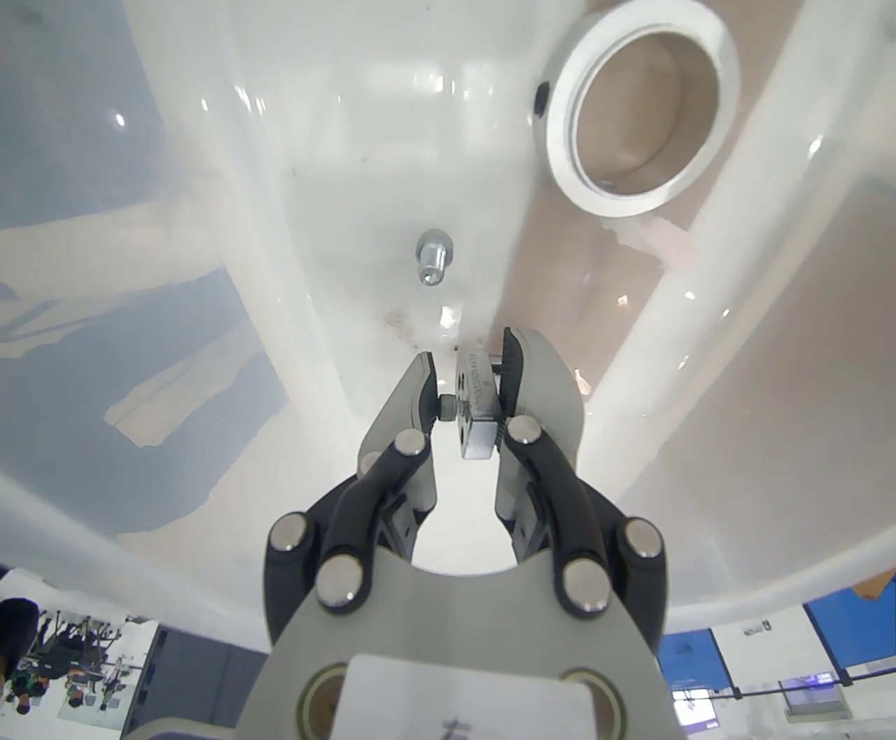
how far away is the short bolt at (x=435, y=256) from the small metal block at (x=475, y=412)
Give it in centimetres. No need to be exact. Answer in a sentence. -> In the real scene, the small metal block at (x=475, y=412) and the short bolt at (x=435, y=256) are separated by 5 centimetres, point to point.
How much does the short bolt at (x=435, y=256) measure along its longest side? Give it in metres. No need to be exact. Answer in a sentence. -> Measured along its longest side, the short bolt at (x=435, y=256) is about 0.02 metres.
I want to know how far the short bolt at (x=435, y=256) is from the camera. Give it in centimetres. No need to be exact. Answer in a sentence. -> In this image, the depth of the short bolt at (x=435, y=256) is roughly 11 centimetres.
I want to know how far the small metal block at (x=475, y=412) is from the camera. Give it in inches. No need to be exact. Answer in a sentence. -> Looking through the camera, the small metal block at (x=475, y=412) is about 4 inches away.
